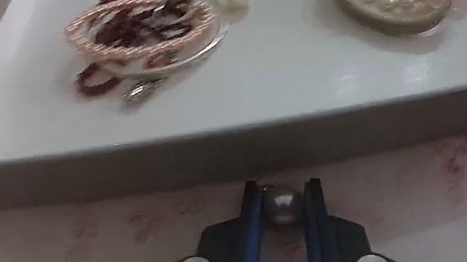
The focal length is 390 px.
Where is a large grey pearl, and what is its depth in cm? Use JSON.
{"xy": [282, 204], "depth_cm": 12.0}
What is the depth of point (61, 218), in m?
0.123
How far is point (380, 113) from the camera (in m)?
0.113
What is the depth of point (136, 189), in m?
0.124
